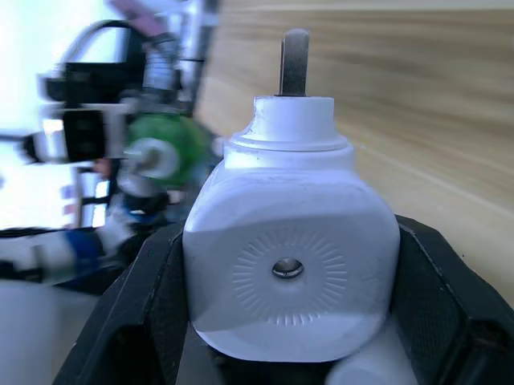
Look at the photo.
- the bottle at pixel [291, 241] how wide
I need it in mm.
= 45
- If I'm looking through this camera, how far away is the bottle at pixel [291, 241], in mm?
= 77
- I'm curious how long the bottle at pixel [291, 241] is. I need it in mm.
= 91
